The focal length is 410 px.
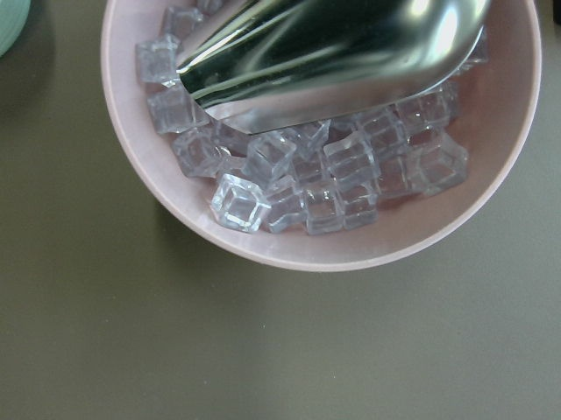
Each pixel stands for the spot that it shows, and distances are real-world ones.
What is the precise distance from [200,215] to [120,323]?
12.9 centimetres

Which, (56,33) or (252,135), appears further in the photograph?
(56,33)

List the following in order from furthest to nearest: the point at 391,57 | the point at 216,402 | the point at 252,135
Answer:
the point at 216,402, the point at 252,135, the point at 391,57

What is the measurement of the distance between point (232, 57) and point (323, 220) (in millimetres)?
99

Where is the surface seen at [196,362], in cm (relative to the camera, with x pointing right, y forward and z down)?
(-5.8, 27.6, 10.5)

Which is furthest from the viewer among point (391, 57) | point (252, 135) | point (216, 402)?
point (216, 402)

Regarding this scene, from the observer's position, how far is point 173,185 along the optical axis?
7.95 inches

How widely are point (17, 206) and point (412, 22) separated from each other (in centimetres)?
27.1

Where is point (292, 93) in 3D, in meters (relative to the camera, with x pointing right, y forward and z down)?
(0.005, 0.195, -0.056)

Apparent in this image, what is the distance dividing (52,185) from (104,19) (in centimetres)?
14.2

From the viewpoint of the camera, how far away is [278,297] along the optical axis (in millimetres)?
278

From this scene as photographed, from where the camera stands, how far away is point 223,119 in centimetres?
20.8

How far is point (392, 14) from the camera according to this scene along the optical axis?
17.1 centimetres

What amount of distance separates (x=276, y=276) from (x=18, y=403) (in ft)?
0.640

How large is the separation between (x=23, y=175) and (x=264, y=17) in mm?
204

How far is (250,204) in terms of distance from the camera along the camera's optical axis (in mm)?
209

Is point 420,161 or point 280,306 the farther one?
point 280,306

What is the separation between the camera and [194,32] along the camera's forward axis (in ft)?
0.682

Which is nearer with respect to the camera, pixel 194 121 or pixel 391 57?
pixel 391 57

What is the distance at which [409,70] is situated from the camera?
185 millimetres

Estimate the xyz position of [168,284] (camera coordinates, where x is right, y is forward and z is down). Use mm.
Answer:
(-77, 277, 52)

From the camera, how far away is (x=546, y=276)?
10.98 inches

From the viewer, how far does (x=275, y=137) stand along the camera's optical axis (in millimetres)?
217
